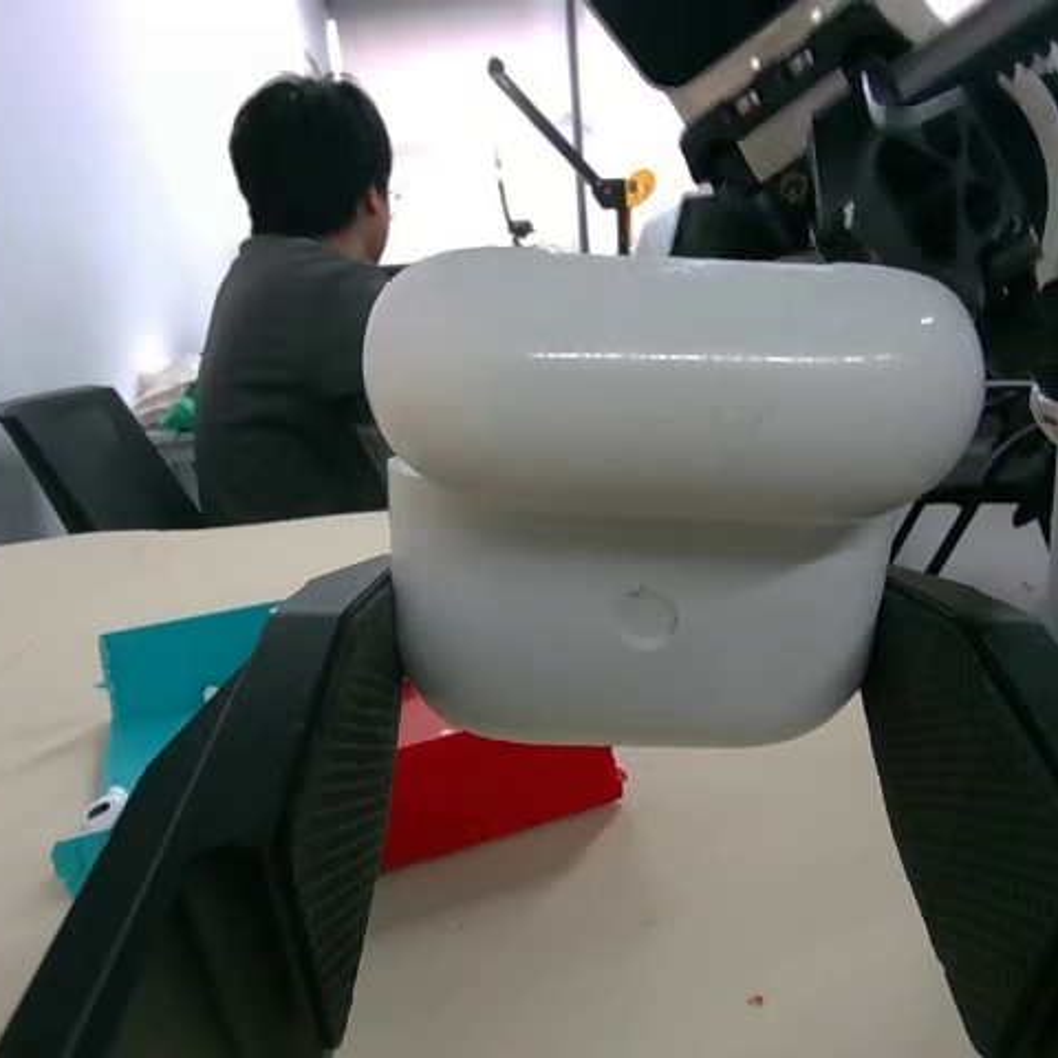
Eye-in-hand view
* **estimated width of the case:** 4.9 cm.
* **the case z distance from camera:** 7.7 cm.
